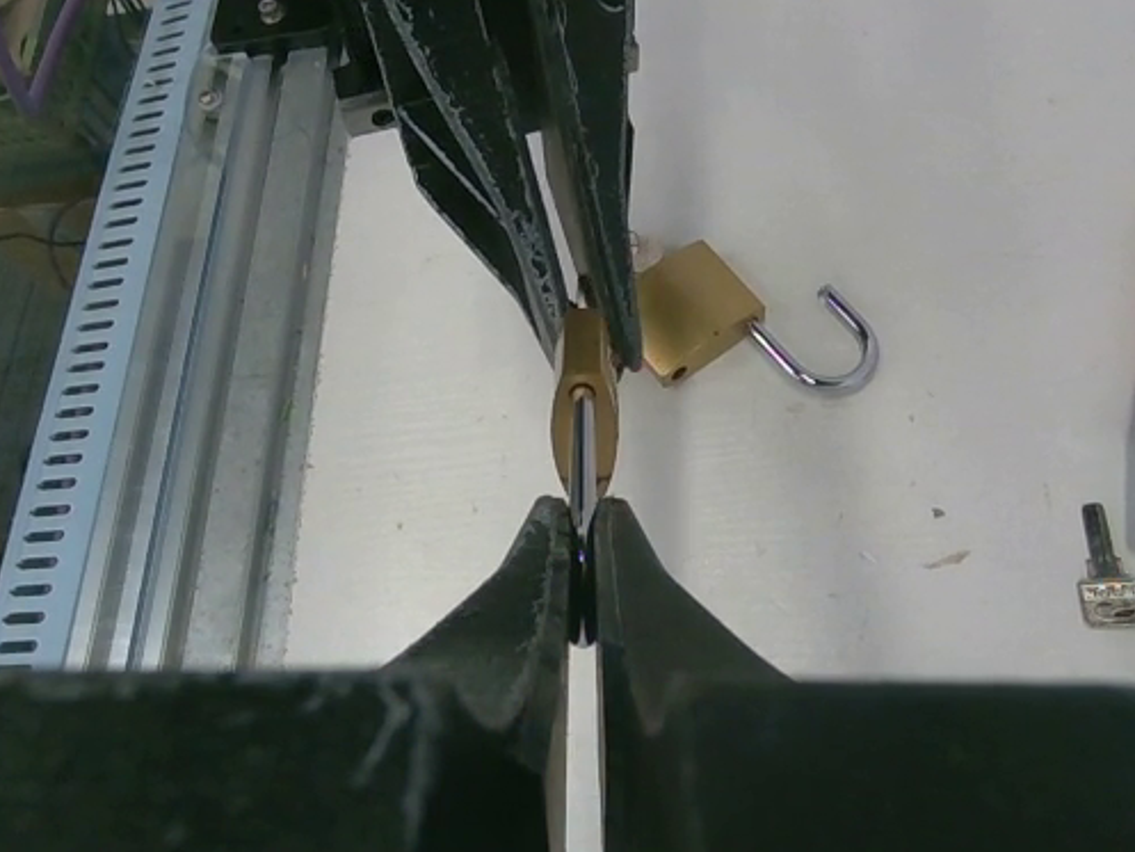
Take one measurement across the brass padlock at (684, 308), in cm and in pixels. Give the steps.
True size ≈ 4.3 cm
Edges: (652, 265), (719, 354)
Size in the image = sqrt((719 - 652)^2 + (354 - 265)^2) = 111 px
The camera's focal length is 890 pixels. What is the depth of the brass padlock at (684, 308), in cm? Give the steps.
Distance from the camera = focal length * true size / size in the image = 890 * 4.3 / 111 = 34.5 cm
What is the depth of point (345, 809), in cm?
3.1
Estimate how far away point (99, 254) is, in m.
0.417
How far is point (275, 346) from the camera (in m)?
0.378
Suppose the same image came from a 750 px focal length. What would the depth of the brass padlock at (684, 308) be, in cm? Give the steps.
Distance from the camera = focal length * true size / size in the image = 750 * 4.3 / 111 = 29.1 cm
